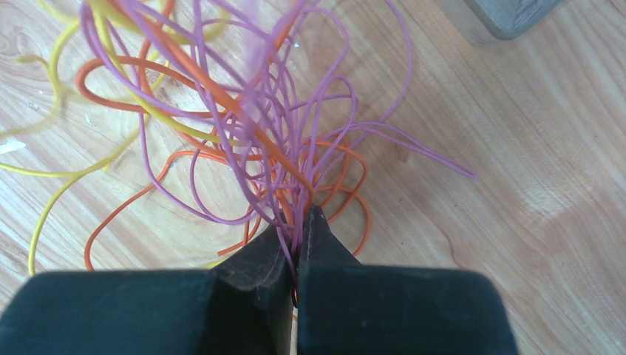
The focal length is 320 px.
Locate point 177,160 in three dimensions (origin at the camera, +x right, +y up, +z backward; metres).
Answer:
(-0.065, 0.008, -0.151)

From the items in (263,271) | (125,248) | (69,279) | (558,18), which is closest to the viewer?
(69,279)

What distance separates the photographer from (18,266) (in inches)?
7.14

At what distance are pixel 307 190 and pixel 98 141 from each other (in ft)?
0.352

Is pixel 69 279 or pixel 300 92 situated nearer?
pixel 69 279

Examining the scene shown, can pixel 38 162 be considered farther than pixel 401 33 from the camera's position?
Yes

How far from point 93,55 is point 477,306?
0.564 ft

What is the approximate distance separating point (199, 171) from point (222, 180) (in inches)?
0.47

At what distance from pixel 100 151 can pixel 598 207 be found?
231 mm

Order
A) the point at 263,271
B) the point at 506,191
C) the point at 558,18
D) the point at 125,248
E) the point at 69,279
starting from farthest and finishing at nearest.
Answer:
1. the point at 125,248
2. the point at 506,191
3. the point at 558,18
4. the point at 263,271
5. the point at 69,279

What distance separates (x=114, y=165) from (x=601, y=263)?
0.235 metres

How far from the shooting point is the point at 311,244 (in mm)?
94

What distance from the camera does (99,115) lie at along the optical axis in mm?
148

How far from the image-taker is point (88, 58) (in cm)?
14.0

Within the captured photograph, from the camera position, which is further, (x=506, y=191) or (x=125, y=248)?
(x=125, y=248)

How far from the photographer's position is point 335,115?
0.137 metres

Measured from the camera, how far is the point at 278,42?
0.427 feet

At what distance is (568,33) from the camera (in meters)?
0.119

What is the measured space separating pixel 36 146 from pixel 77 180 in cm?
2.5

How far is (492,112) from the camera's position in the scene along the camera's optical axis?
0.130 meters

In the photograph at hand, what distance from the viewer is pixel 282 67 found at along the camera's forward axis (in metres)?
0.133

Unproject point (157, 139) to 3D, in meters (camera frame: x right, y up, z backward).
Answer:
(-0.074, 0.018, -0.149)

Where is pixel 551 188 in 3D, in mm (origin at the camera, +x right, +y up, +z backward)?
(104, -5, -137)
